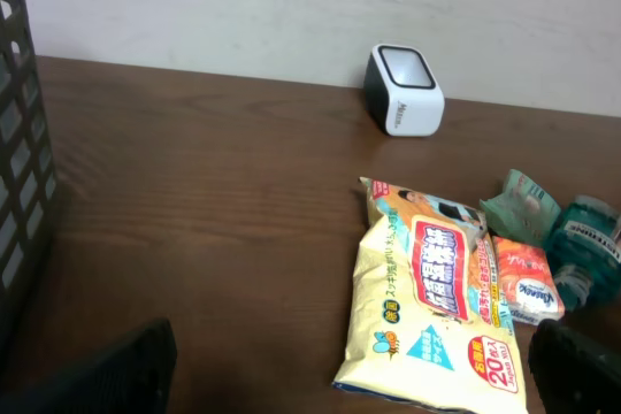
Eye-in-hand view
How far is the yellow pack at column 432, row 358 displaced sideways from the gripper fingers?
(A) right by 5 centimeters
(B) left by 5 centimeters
(A) right by 5 centimeters
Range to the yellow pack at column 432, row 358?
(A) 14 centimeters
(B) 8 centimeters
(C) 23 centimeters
(C) 23 centimeters
